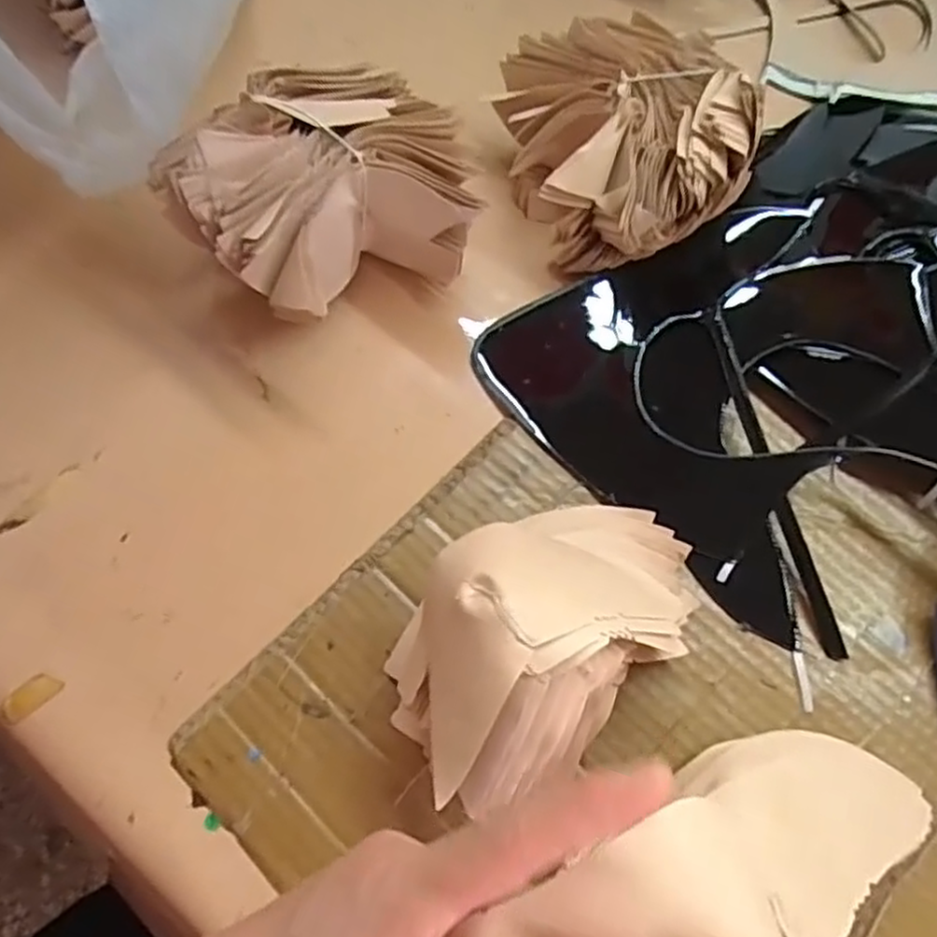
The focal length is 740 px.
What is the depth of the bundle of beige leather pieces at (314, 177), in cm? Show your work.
Opposite edges: (151, 187), (469, 190)
Real span ≈ 18.0 cm
Span in the image = √((469 − 151)² + (190 − 187)²) = 318 px
Depth = focal length × real span / span in the image = 740 × 18.0 / 318 = 41.9 cm
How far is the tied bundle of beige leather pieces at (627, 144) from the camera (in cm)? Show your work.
Opposite edges: (491, 104), (764, 104)
Real span ≈ 16.2 cm
Span in the image = 764 − 491 = 273 px
Depth = focal length × real span / span in the image = 740 × 16.2 / 273 = 43.9 cm
